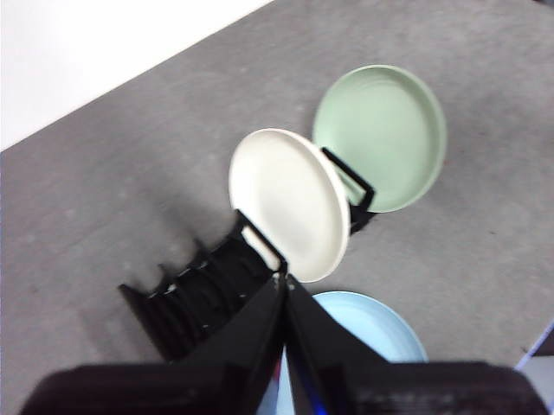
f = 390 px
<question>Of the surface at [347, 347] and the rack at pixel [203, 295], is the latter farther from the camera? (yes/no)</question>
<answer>yes</answer>
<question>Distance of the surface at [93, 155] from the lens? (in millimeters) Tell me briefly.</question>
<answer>In this image, the depth of the surface at [93, 155] is roughly 682 mm.</answer>
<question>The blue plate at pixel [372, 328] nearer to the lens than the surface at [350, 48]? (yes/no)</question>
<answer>yes</answer>
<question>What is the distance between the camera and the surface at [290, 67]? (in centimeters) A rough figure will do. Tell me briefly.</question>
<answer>The range from the camera to the surface at [290, 67] is 76 cm.</answer>
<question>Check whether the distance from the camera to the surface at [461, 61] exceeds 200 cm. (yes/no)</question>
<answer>no</answer>
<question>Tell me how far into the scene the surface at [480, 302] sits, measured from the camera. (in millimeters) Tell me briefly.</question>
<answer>The depth of the surface at [480, 302] is 521 mm.</answer>
